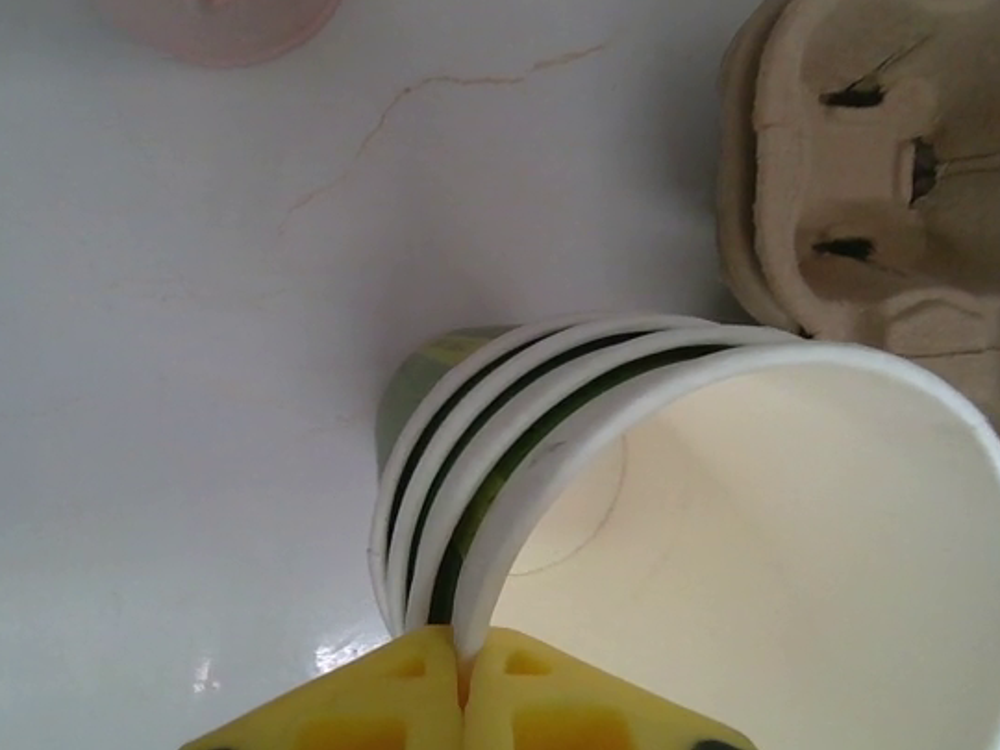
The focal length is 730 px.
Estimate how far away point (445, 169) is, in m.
0.243
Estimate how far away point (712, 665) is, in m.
0.144
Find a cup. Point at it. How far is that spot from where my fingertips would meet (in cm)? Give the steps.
Where the fingertips would meet: at (467, 668), depth ≈ 9.4 cm
Cup: at (265, 10), depth ≈ 22.0 cm
Forward = object depth − fingertip depth = 22.0 − 9.4 = 12.6 cm
Right of the fingertips ≈ -5.9 cm
Down from the fingertips ≈ -15.3 cm
Straight-line distance = √(forward² + right² + down²) = √(12.6² + (-5.9)² + (-15.3)²) = 20.7 cm
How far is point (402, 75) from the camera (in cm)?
23.7
